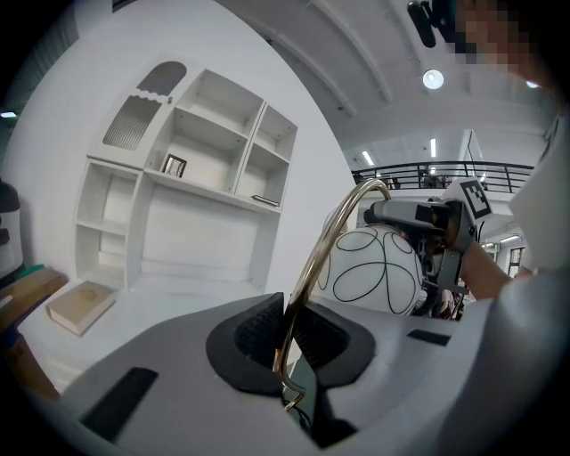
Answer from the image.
> For the spot at (x=259, y=111) and the spot at (x=332, y=163), whose distance to the camera is larger? Tell me briefly.
That would be the spot at (x=332, y=163).
> How far is the spot at (x=368, y=142) from where the picture was taken, in metres? Tell me briefly.
Somewhere near 4.52 meters.
> Estimate the true distance between the spot at (x=384, y=175) and the spot at (x=368, y=142). Report lengths in metres. Tell me briefly.
It's about 1.96 meters.
> I need to know which is nearer the camera, the spot at (x=384, y=175) or the spot at (x=262, y=105). Tell me briefly.
The spot at (x=262, y=105) is in front.
> What's the camera's distance to the spot at (x=238, y=172), in metres? Tell me briefly.
I'd estimate 0.60 meters.
> distance from camera to the spot at (x=333, y=118), in metres? Tell me briefly.
That's 4.18 meters.
> Calculate the distance from the spot at (x=333, y=118) to the spot at (x=332, y=163). Report lengths in metres. Tell me briefly.
I'd say 4.49 meters.
